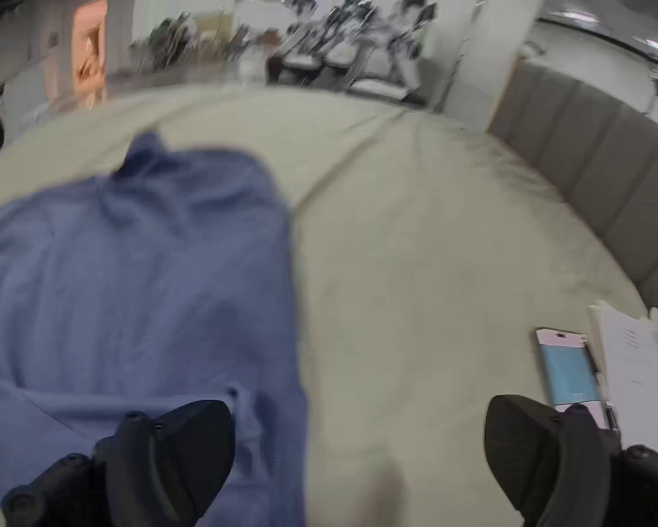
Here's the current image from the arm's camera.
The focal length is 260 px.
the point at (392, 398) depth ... 14.9 centimetres
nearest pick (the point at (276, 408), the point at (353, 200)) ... the point at (276, 408)
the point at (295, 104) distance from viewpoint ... 56.5 centimetres
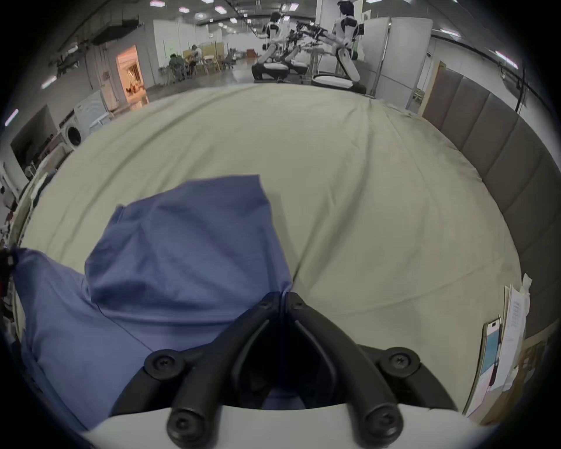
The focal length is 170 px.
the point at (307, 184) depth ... 17.2 centimetres
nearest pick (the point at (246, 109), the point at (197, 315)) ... the point at (197, 315)
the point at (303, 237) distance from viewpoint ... 13.7 centimetres
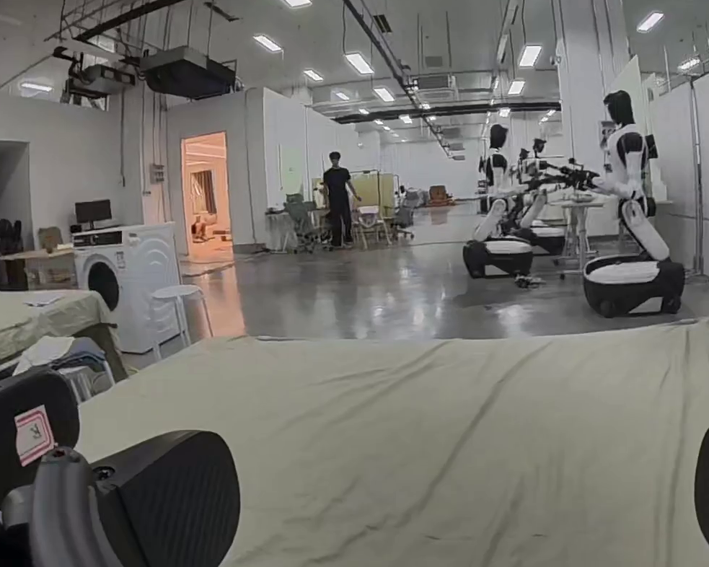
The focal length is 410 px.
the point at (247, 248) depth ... 798.7 centimetres
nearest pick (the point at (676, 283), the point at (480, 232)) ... the point at (676, 283)
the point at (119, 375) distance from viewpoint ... 203.8 centimetres
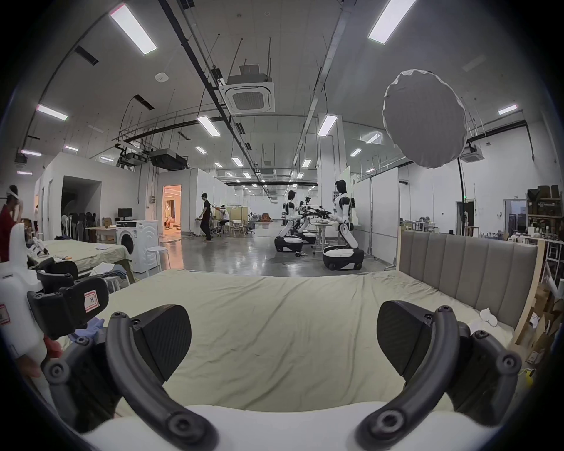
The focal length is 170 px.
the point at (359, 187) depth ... 396.5 centimetres
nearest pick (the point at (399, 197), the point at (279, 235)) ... the point at (399, 197)
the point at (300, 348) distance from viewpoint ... 46.6 centimetres
